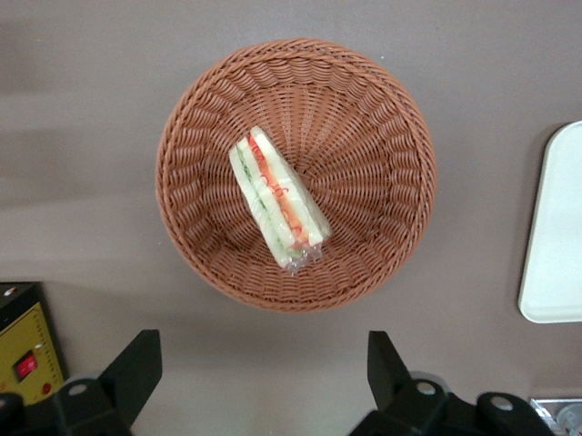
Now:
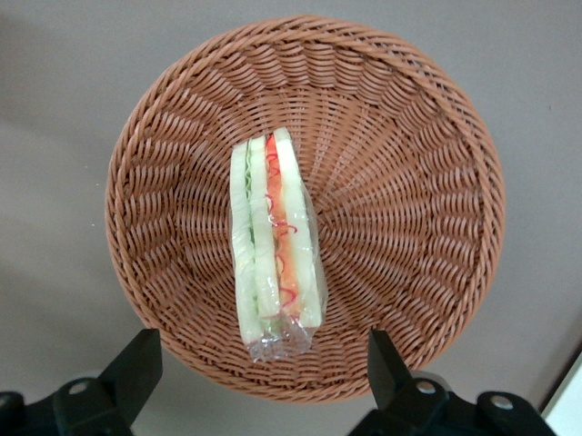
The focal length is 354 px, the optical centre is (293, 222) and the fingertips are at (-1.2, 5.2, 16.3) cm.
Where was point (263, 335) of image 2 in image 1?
[291, 260]
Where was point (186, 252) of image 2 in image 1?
[228, 235]
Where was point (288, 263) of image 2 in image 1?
[290, 211]
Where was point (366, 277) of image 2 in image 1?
[355, 203]
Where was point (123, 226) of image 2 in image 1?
[181, 233]
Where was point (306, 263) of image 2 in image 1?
[300, 207]
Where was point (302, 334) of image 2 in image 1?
[314, 250]
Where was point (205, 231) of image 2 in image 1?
[234, 216]
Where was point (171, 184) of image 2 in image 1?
[198, 194]
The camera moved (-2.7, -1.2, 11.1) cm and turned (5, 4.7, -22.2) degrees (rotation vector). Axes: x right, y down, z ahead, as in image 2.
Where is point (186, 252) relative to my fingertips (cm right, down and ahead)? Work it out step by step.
Same point in image 1: (228, 235)
Lens distortion: small
Corrected for the turn = (228, 235) rotated by (-5, -4.7, 22.2) degrees = (192, 234)
Disparity in y = 234 - 252 = -18 px
Pixels from centre = 234 - 222 = 12 px
Depth = (focal length · move down - pixels from centre · move ahead) / disparity = (354 · (-1.2) - 12 · 11.1) / (-18) = (-424.8 - 133.2) / (-18) = -558 / (-18) = 31.0 cm
Right of the camera = (x - centre x) · depth / focal length = (186 - 293) · 31.0 / 354 = -9.4 cm
Down from the camera = (y - centre y) · depth / focal length = (252 - 222) · 31.0 / 354 = 2.6 cm
From the fingertips = (right, down, depth) - fingertips = (-9.4, 2.6, 31.0) - (-1.2, 5.2, 16.3) = (-8.2, -2.6, 14.7) cm
If I closed now, would that point be between the fingertips? no
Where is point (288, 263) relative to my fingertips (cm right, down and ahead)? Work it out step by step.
Same point in image 1: (290, 211)
Lens distortion: small
Corrected for the turn = (290, 211) rotated by (-5, -4.7, 22.2) degrees = (260, 235)
Disparity in x = 260 - 288 = -28 px
Pixels from centre = 260 - 293 = -33 px
Depth = (focal length · move right - pixels from centre · move ahead) / disparity = (354 · (-2.7) - (-33) · 11.1) / (-28) = (-955.8 - (-366.3)) / (-28) = -589.5 / (-28) = 21.1 cm
Right of the camera = (x - centre x) · depth / focal length = (288 - 293) · 21.1 / 354 = -0.3 cm
Down from the camera = (y - centre y) · depth / focal length = (263 - 222) · 21.1 / 354 = 2.4 cm
From the fingertips = (right, down, depth) - fingertips = (-0.3, 2.4, 21.1) - (-1.2, 5.2, 16.3) = (0.9, -2.8, 4.8) cm
If I closed now, would that point be between the fingertips? no
